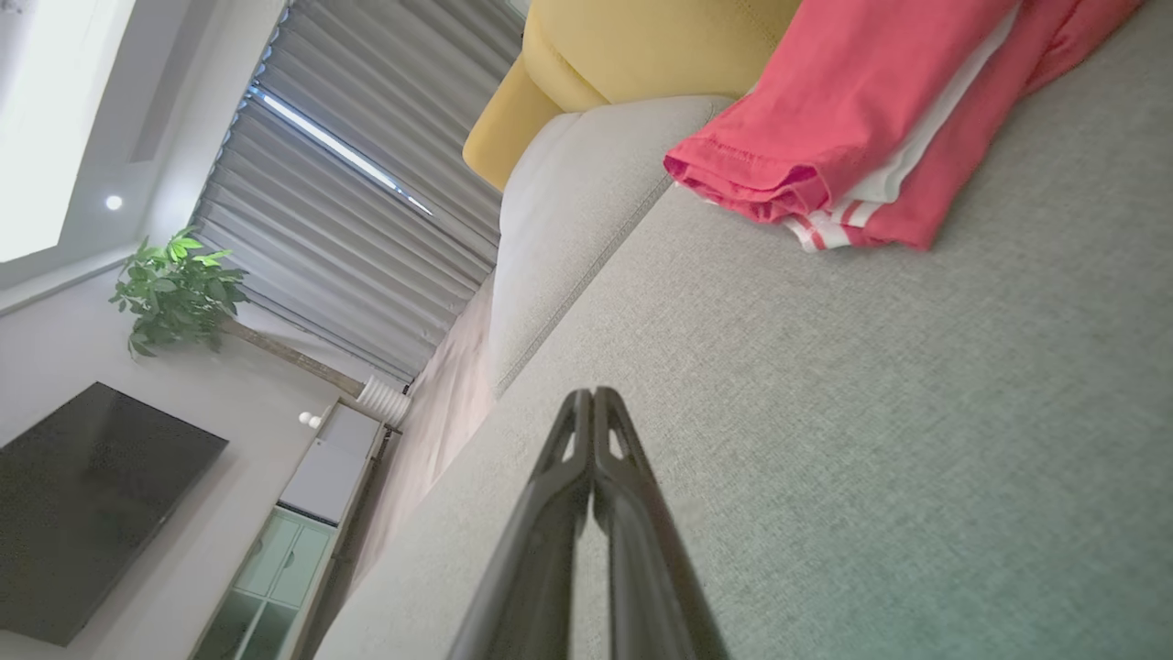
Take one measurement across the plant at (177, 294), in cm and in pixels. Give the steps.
True size ≈ 74.8 cm
Edges: (142, 354), (203, 251)
Size in pixels = √((203 - 142)² + (354 - 251)²) = 120 px
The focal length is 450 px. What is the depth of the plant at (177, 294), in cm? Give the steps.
Depth = focal length · true size / size in pixels = 450 · 74.8 / 120 = 280.5 cm
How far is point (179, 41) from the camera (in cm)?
256.2
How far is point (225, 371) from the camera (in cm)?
297.9
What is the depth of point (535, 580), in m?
0.06
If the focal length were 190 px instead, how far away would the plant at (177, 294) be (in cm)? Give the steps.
Depth = focal length · true size / size in pixels = 190 · 74.8 / 120 = 118.4 cm
